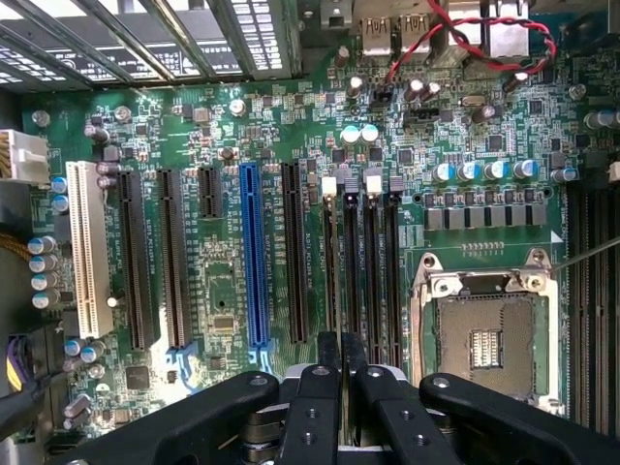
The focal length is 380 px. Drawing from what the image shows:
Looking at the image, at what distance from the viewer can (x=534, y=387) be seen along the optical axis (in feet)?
0.651

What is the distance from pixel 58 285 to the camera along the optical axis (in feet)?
0.647

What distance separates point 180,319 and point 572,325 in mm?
202

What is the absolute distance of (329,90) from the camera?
19.3 centimetres

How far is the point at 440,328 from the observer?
19.7cm

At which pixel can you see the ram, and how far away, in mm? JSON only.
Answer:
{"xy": [336, 298], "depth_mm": 194}

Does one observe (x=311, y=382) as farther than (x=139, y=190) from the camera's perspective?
No

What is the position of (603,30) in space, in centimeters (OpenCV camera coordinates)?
(13.3, -9.3, 17.0)

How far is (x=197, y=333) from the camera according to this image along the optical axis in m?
0.201

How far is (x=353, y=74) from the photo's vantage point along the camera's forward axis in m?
0.192

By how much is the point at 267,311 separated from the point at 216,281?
0.031m

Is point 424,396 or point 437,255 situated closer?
point 424,396

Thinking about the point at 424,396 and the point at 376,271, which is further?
the point at 376,271

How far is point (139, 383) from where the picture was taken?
0.201 m

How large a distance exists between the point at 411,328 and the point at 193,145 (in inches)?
5.78

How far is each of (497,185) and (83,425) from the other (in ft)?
0.829

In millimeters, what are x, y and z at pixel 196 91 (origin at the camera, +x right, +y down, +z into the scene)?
(-58, -74, 193)

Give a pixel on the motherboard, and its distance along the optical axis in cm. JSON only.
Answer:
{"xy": [232, 146], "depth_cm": 19.5}

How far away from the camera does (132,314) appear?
0.191 meters
